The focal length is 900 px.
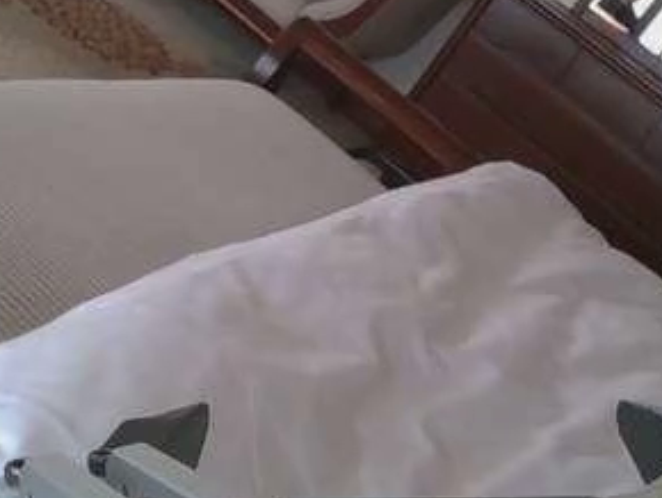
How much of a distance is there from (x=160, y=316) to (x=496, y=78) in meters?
2.741

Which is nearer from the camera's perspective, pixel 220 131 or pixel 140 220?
pixel 140 220

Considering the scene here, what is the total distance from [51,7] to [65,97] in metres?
1.647

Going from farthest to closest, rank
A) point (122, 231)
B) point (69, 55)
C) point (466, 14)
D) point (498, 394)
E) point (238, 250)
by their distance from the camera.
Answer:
point (466, 14) → point (69, 55) → point (122, 231) → point (498, 394) → point (238, 250)

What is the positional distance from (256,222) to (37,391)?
2.691 feet

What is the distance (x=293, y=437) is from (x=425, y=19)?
293.2 cm

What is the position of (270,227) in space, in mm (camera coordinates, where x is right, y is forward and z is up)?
(-80, 1218, 30)

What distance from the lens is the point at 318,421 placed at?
53.8 centimetres

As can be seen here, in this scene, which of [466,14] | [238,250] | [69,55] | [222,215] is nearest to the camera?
[238,250]

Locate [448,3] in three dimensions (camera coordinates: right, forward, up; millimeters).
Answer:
(430, 3237, 894)

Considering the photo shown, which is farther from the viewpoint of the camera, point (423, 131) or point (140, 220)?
point (423, 131)

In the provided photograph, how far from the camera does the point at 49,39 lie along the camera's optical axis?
8.060ft

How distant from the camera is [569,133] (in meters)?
3.025

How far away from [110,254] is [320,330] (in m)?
0.392

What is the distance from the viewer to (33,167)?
3.205 ft

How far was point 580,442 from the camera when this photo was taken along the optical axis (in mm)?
798

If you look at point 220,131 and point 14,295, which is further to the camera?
point 220,131

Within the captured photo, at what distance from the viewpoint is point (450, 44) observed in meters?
3.117

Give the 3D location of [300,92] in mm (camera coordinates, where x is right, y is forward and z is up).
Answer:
(-115, 3420, 596)

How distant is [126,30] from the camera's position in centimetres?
287.9

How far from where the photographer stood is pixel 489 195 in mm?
1282

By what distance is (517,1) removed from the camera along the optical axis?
301.3cm

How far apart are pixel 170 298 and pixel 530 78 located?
2.702m
